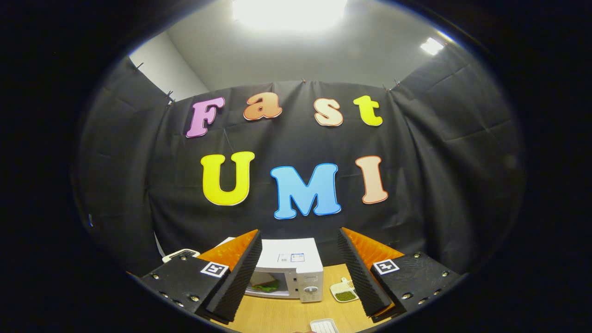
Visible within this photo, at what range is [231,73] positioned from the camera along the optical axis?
4.731 feet

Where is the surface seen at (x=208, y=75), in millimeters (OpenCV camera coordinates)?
(-1228, -1471, 1344)

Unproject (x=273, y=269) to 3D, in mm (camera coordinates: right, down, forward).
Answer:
(-72, 336, 340)

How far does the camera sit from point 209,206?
65.9cm

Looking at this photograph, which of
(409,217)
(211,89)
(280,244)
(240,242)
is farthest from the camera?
(211,89)

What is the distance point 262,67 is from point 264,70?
0.273 ft

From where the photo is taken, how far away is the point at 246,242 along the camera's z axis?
11.7 cm

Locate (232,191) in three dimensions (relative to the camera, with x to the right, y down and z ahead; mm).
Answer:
(-324, 125, 681)

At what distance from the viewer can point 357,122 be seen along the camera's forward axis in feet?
2.697

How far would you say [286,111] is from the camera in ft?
2.596

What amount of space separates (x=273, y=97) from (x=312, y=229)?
0.878 meters

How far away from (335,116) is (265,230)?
0.821 metres

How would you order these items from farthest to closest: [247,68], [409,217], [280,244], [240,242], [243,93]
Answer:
[247,68] → [243,93] → [409,217] → [280,244] → [240,242]

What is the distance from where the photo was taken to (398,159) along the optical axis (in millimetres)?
775

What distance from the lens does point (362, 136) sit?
80.8 cm

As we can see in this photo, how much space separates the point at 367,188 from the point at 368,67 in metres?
1.898

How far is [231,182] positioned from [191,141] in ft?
1.320

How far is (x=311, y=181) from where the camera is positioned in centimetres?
74.3

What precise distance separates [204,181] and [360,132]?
942 millimetres

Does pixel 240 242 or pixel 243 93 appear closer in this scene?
pixel 240 242

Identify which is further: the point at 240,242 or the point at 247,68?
the point at 247,68

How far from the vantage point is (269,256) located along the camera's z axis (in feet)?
1.408

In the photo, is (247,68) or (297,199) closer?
(297,199)
